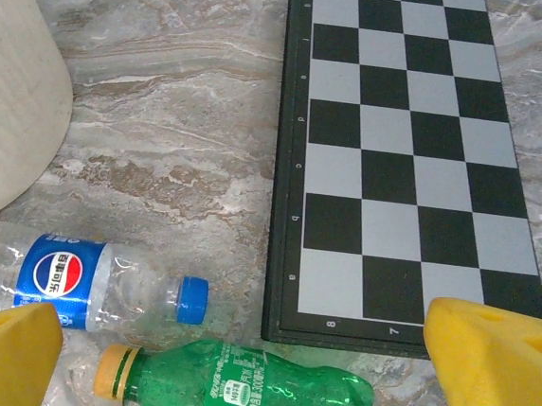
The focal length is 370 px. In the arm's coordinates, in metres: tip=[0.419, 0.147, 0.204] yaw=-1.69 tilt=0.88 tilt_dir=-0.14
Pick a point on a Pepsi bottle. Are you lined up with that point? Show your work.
Pepsi bottle: at (79, 278)
Spot straight below the gripper: (239, 339)
Offset right in the picture ≈ -0.093 m
Offset up in the picture ≈ 0.032 m
Picture right, in the arm's axes = (cos(yaw), sin(yaw)) = (cos(-1.69), sin(-1.69)) = (-0.119, -0.993)
Picture up, in the arm's axes = (-sin(yaw), cos(yaw)) = (0.993, -0.119)
Move = offset right · picture right + offset up · picture up = -0.093 · (-0.119, -0.993) + 0.032 · (0.993, -0.119) = (0.043, 0.089) m
Goal = tip + move = (0.419, 0.147) + (0.043, 0.089) = (0.462, 0.236) m
Length of the move = √(0.043² + 0.089²) = 0.099 m
Lined up (within 0.02 m)? 0.099 ≥ 0.02, so no
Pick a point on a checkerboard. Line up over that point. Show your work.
Checkerboard: at (409, 141)
Spot straight below the gripper: (239, 339)
Offset right in the picture ≈ 0.131 m
Offset up in the picture ≈ 0.135 m
Picture right, in the arm's axes = (cos(yaw), sin(yaw)) = (cos(-1.69), sin(-1.69)) = (-0.119, -0.993)
Picture up, in the arm's axes = (-sin(yaw), cos(yaw)) = (0.993, -0.119)
Move = offset right · picture right + offset up · picture up = 0.131 · (-0.119, -0.993) + 0.135 · (0.993, -0.119) = (0.118, -0.146) m
Goal = tip + move = (0.419, 0.147) + (0.118, -0.146) = (0.537, 0.001) m
Length of the move = √(0.118² + (-0.146)²) = 0.188 m
Lined up before moving (within 0.02 m)? 0.188 ≥ 0.02, so no
